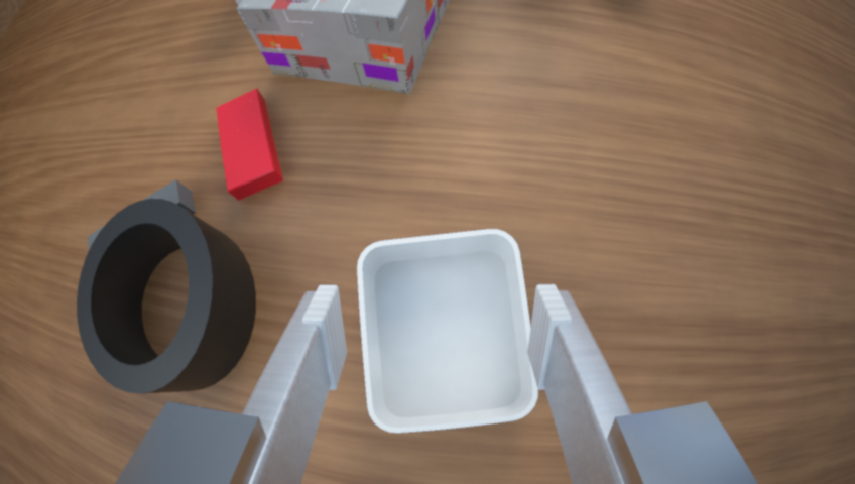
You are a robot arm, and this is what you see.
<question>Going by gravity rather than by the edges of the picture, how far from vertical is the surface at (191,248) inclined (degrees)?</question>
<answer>90</answer>
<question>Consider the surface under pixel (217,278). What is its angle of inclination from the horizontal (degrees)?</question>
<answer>89</answer>
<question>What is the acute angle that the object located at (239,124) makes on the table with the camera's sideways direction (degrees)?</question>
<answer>69</answer>
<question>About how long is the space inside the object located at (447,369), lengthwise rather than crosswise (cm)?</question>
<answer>8</answer>
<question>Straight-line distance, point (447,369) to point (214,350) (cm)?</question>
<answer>12</answer>
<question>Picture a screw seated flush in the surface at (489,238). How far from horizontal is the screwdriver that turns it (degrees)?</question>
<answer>1</answer>
